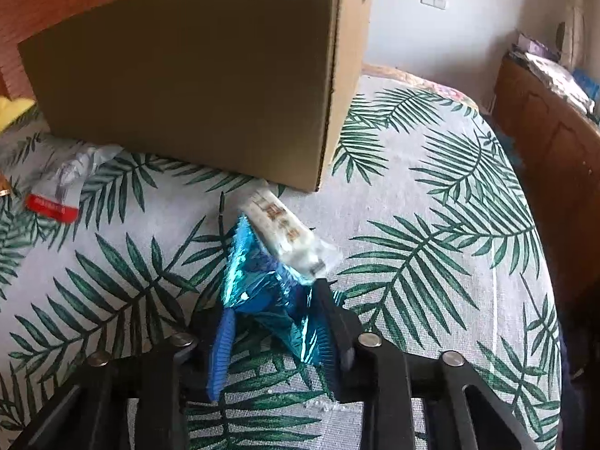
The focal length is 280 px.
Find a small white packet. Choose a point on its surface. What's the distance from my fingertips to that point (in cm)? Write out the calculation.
Where the fingertips would meet: pixel (276, 292), depth ≈ 12.9 cm
Small white packet: pixel (285, 236), depth ≈ 13.0 cm
Forward = object depth - fingertip depth = 13.0 - 12.9 = 0.1 cm
Right of the fingertips ≈ 0.4 cm
Down from the fingertips ≈ -2.7 cm
Straight-line distance = sqrt(forward^2 + right^2 + down^2) = sqrt(0.1^2 + 0.4^2 + (-2.7)^2) = 2.7 cm
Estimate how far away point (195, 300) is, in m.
0.124
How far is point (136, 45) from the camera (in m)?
0.126
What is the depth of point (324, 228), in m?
0.154
